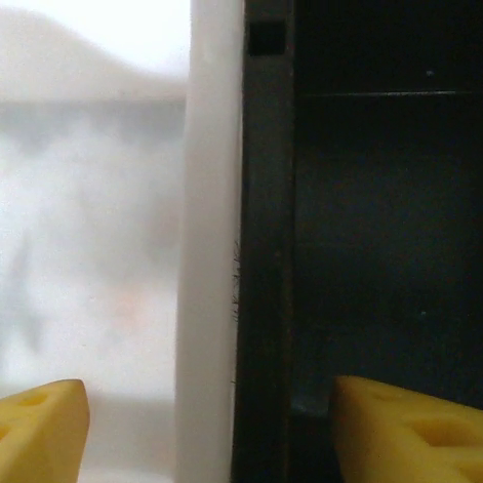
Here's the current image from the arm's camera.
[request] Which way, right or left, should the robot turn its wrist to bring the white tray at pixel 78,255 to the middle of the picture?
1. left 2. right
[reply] 1
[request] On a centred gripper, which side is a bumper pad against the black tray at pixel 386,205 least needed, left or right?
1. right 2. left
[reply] 2
